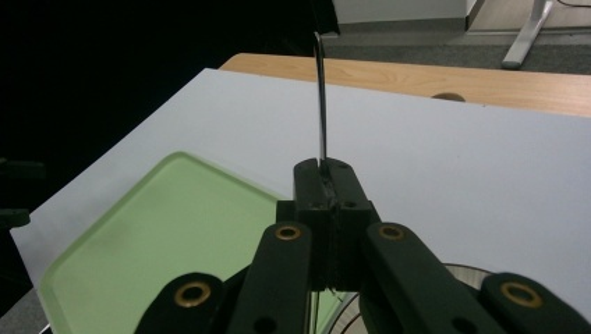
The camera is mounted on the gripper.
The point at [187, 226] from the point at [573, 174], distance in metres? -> 0.422m
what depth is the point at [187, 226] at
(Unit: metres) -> 0.398m
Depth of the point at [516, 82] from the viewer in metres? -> 0.390m
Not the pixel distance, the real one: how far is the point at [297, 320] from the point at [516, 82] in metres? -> 0.466m
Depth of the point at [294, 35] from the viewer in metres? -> 1.526m
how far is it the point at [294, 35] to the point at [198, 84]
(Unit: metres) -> 1.001m
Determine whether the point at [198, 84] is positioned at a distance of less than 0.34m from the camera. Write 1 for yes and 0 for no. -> 0
